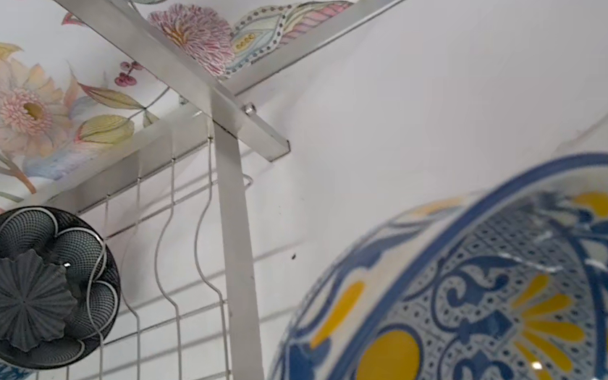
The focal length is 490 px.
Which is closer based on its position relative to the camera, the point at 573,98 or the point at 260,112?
the point at 573,98

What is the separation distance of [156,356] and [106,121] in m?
0.259

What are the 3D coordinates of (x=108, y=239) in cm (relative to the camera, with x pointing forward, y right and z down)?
(44.5, -18.7, 4.4)

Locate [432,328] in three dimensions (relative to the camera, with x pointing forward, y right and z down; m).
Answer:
(0.140, 0.035, 0.036)

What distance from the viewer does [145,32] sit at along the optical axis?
0.255 m

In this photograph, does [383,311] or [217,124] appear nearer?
[383,311]

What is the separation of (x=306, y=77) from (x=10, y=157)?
374 millimetres

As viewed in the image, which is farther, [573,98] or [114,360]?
[114,360]

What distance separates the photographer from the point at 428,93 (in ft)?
1.091

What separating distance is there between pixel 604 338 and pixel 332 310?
0.093 meters

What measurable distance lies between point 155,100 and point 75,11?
264 mm

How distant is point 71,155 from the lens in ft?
1.794

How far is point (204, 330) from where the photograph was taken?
1.160 feet

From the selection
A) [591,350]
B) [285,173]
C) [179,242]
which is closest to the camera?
[591,350]

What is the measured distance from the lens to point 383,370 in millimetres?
134

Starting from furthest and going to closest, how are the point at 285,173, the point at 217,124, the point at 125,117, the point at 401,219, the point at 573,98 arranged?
1. the point at 125,117
2. the point at 285,173
3. the point at 217,124
4. the point at 573,98
5. the point at 401,219

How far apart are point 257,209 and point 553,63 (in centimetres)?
21.4

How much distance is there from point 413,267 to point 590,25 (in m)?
0.284

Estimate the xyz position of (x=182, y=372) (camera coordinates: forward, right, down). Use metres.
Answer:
(0.350, -0.091, 0.125)

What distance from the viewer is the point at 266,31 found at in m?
0.446

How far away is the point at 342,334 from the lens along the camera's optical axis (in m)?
0.076

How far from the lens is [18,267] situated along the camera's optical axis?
362 mm

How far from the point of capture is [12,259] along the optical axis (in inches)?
14.15
